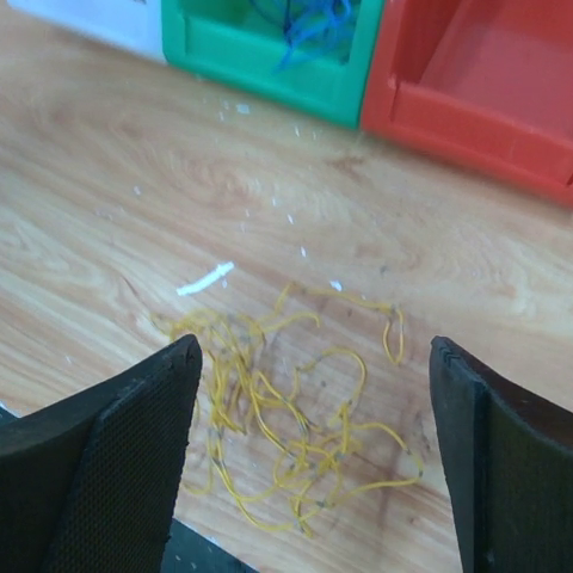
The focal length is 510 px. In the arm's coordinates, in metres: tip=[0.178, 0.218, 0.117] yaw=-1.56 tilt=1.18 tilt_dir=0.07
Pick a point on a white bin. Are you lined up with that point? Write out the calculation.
White bin: at (121, 23)
Spot straight below the gripper: (355, 391)
Offset right in the picture ~ -0.127 m
Offset up in the picture ~ 0.203 m
Picture right, in the arm's axes = (cos(yaw), sin(yaw)) = (cos(-1.56), sin(-1.56)) = (0.011, -1.000)
Picture up, in the arm's axes = (-sin(yaw), cos(yaw)) = (1.000, 0.011)
Move = offset right * picture right + offset up * picture up = -0.127 * (0.011, -1.000) + 0.203 * (1.000, 0.011) = (0.202, 0.129) m
New position = tip + move = (0.178, 0.218) + (0.202, 0.129) = (0.380, 0.347) m
Distance to move = sqrt(0.202**2 + 0.129**2) = 0.240 m
Lined up (within 0.02 m)? 0.240 >= 0.02, so no
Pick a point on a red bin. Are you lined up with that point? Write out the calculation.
Red bin: at (518, 86)
Spot straight below the gripper: (355, 391)
Offset right in the picture ~ 0.094 m
Offset up in the picture ~ 0.165 m
Picture right, in the arm's axes = (cos(yaw), sin(yaw)) = (cos(-1.56), sin(-1.56)) = (0.011, -1.000)
Picture up, in the arm's axes = (-sin(yaw), cos(yaw)) = (1.000, 0.011)
Move = offset right * picture right + offset up * picture up = 0.094 * (0.011, -1.000) + 0.165 * (1.000, 0.011) = (0.166, -0.092) m
New position = tip + move = (0.178, 0.218) + (0.166, -0.092) = (0.344, 0.126) m
Distance to move = sqrt(0.166**2 + (-0.092)**2) = 0.190 m
Lined up (within 0.02 m)? 0.190 >= 0.02, so no
